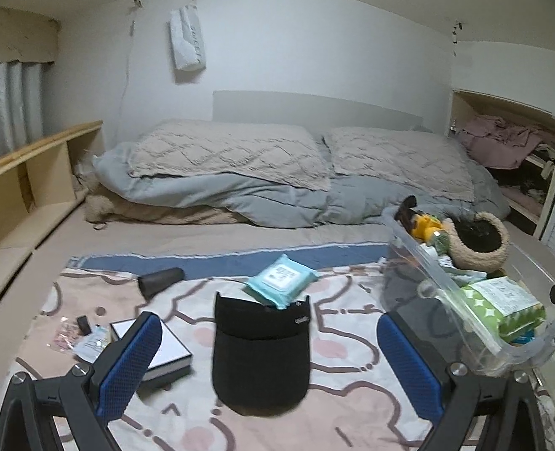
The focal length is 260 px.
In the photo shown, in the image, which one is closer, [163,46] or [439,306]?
[439,306]

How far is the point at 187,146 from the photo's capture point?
0.783m

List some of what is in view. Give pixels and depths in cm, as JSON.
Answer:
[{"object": "patterned blanket", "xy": [312, 449], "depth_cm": 23.9}]

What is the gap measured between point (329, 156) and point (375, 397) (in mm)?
824

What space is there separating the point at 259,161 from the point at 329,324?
1.770 ft

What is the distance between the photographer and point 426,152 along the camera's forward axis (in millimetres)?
944

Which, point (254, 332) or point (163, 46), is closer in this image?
point (254, 332)

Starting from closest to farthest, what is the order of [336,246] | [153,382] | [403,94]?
[153,382] → [336,246] → [403,94]

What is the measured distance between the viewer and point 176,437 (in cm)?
23.7

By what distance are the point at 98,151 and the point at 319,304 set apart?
1201mm

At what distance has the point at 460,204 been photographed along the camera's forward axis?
86.8 cm

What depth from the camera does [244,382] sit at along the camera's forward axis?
0.312 meters

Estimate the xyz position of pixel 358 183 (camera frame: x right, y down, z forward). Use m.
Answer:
(0.274, -0.145, 0.844)

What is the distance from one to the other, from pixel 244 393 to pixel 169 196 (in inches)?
23.52

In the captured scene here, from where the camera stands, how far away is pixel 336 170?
34.11 inches

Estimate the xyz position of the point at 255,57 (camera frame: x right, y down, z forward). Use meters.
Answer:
(-0.089, -0.759, 0.983)

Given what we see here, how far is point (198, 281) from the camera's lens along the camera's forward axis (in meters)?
0.515

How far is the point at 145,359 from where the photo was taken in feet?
0.274
